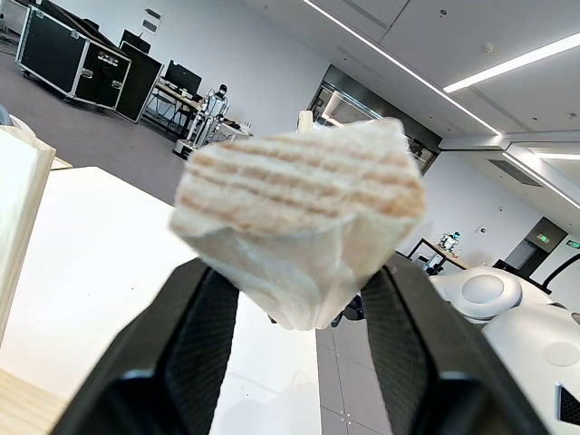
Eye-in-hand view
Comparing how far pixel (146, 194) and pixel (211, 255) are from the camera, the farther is pixel (146, 194).
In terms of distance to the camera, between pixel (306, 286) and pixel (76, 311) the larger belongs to pixel (76, 311).
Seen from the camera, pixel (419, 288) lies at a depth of 6.7 centimetres.
